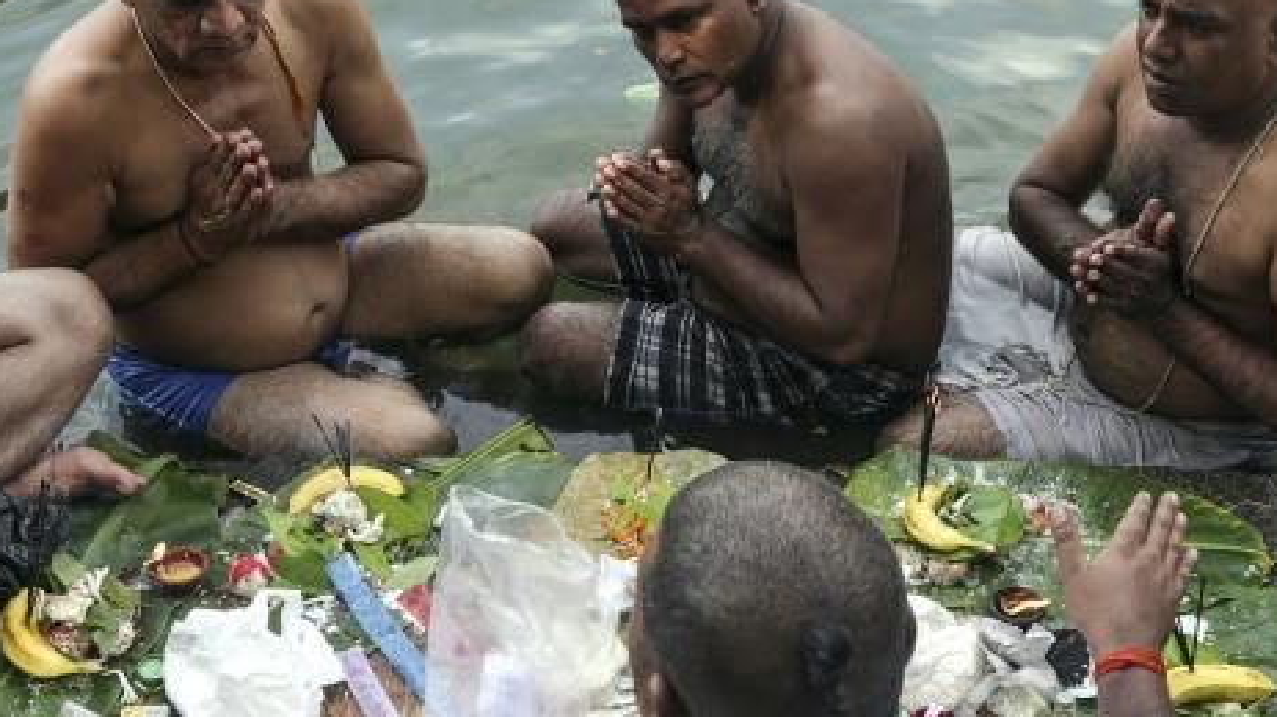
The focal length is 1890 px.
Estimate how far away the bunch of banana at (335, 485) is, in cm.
508.6
